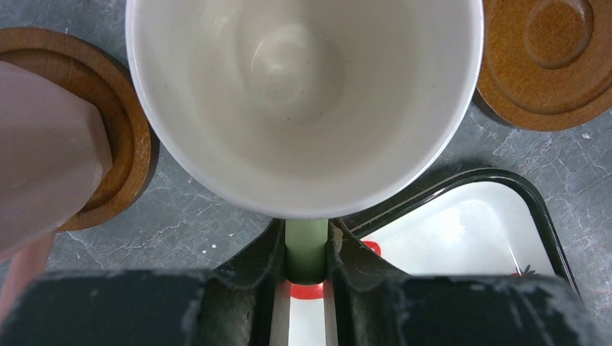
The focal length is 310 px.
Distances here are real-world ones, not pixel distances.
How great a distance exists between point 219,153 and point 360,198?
0.135ft

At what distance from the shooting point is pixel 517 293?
3.3 cm

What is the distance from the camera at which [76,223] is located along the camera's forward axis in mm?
179

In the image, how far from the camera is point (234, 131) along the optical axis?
0.358 ft

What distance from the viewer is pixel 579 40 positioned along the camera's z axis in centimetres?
17.4

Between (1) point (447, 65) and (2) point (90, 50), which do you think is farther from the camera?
(2) point (90, 50)

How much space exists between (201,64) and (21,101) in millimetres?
70

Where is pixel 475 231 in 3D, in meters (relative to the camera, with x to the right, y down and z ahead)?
(0.107, 0.037, 0.201)

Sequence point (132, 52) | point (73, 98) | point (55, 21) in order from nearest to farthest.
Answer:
point (132, 52)
point (73, 98)
point (55, 21)

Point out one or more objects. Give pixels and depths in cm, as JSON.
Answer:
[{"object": "cream cup", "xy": [303, 94], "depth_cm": 15.2}]

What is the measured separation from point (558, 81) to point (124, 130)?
245mm

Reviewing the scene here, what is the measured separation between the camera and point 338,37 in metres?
0.135

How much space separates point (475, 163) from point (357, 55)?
0.115 m

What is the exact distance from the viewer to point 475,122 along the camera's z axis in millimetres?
189

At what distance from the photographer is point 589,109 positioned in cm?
17.8

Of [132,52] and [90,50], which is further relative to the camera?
[90,50]

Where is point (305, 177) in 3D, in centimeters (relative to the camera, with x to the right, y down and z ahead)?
(-0.2, 0.1, 9.6)

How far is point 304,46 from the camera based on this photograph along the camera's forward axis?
0.148 metres
